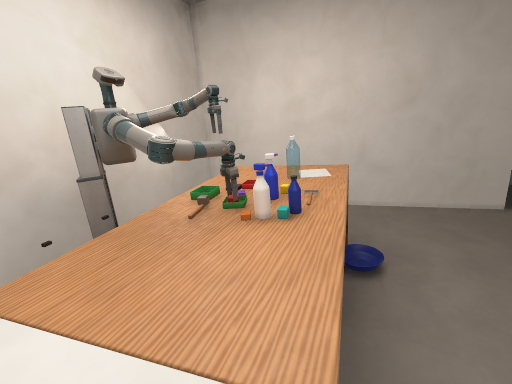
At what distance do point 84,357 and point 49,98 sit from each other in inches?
73.47

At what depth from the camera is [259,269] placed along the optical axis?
2.692 feet

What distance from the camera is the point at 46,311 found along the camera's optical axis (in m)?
0.714

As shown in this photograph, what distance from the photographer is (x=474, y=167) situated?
276.6 centimetres

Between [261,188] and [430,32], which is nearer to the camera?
[261,188]

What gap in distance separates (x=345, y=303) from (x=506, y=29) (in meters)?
2.855

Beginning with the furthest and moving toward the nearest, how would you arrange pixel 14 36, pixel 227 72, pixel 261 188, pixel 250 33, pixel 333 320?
pixel 227 72, pixel 250 33, pixel 14 36, pixel 261 188, pixel 333 320

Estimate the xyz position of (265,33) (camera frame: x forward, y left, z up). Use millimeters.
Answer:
(3050, -110, 1837)

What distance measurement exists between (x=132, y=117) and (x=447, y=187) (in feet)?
10.428

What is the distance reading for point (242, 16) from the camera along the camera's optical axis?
10.096 feet

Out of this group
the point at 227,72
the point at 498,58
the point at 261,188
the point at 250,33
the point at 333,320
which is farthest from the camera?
the point at 227,72

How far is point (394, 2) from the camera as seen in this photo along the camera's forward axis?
101.80 inches

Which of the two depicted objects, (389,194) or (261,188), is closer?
(261,188)

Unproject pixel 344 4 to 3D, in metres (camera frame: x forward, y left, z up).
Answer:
(2.723, -0.916, 1.940)

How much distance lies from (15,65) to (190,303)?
1886 mm

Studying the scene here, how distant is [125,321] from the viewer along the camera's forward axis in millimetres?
652

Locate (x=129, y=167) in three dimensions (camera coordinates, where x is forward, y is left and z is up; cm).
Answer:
(242.0, 116.3, 22.5)

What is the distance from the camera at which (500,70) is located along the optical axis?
2477mm

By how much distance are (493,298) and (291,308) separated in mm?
1683

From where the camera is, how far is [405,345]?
4.376 feet

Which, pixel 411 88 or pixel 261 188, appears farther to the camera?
pixel 411 88

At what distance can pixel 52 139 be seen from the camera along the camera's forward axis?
1.793m

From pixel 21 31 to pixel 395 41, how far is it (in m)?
3.094
